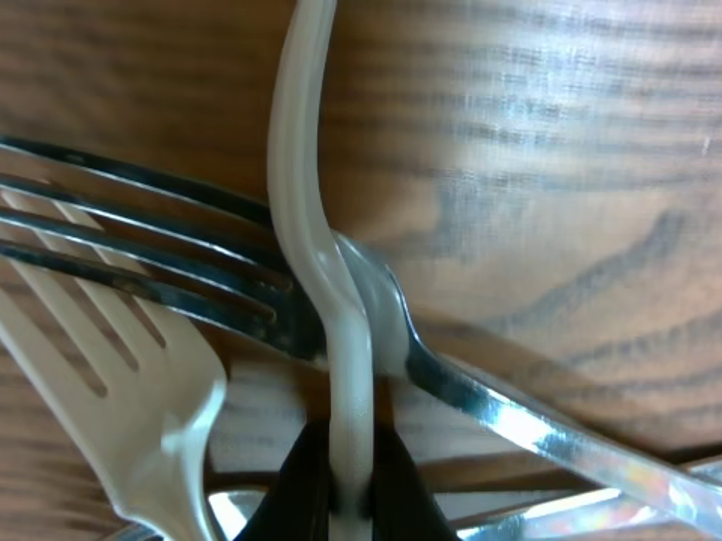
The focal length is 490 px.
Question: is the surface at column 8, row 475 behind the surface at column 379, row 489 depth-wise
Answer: yep

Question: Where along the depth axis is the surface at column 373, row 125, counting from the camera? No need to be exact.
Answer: ~76 millimeters

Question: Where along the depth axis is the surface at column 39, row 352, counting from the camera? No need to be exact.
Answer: ~92 millimeters

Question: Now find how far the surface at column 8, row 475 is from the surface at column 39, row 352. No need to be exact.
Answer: ~35 millimeters

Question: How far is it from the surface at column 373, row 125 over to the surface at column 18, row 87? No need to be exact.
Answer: ~56 millimeters

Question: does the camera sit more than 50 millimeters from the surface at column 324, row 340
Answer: yep

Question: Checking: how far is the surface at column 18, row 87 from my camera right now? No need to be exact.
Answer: ~75 millimeters

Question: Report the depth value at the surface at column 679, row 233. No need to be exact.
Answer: ~80 millimeters

